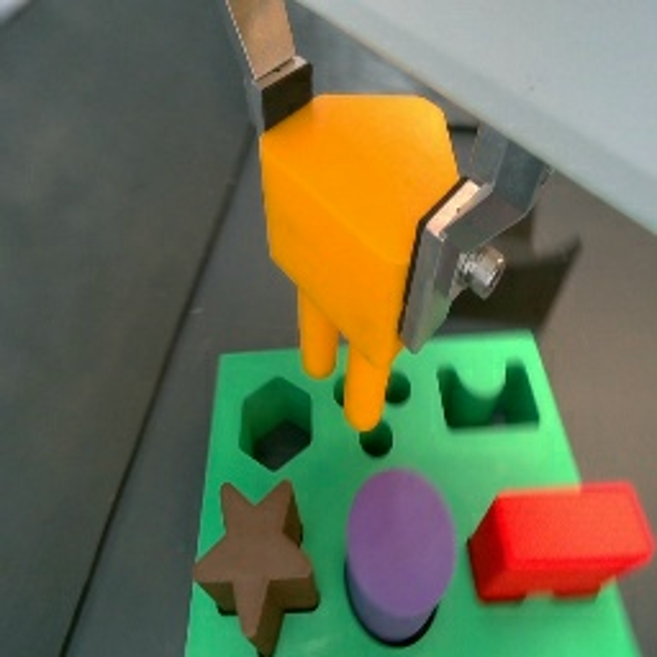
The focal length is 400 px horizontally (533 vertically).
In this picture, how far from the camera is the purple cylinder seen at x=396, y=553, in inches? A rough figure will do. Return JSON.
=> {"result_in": 7}
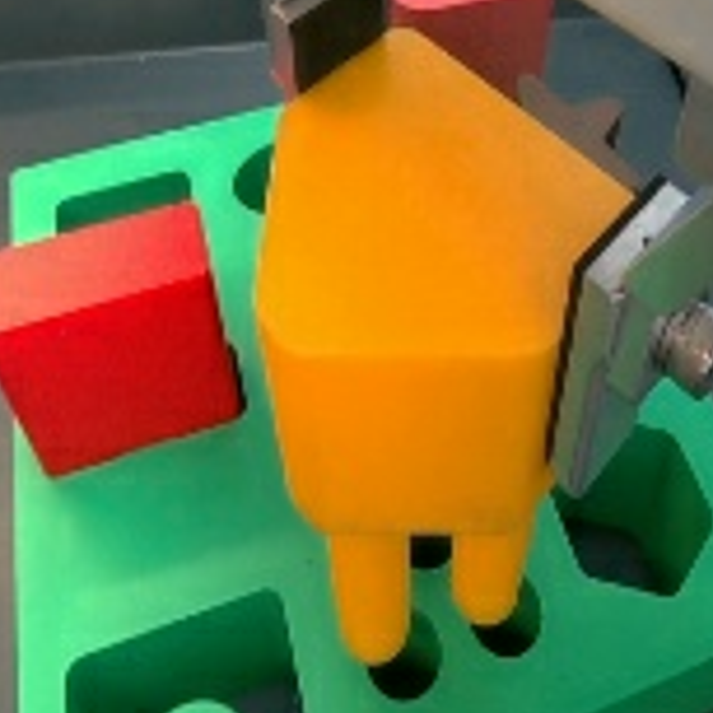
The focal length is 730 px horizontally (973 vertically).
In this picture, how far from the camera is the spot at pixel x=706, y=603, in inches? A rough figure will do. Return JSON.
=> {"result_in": 8}
